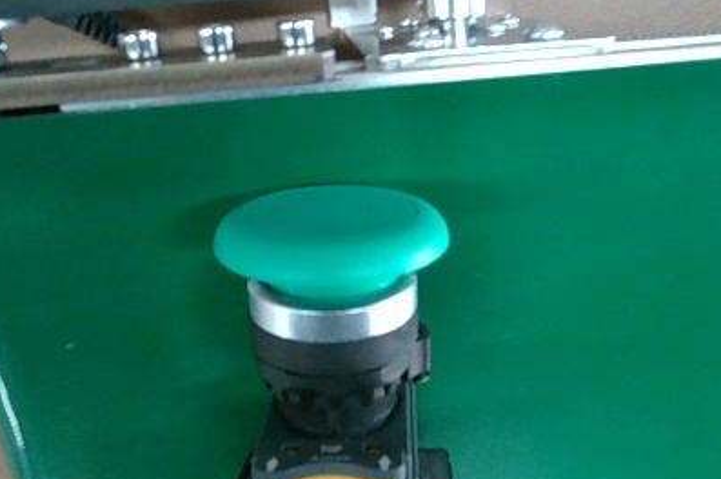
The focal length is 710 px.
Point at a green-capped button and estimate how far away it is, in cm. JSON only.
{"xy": [325, 244], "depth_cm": 11.3}
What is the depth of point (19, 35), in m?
0.178
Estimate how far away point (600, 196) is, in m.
0.146
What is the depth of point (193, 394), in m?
0.148
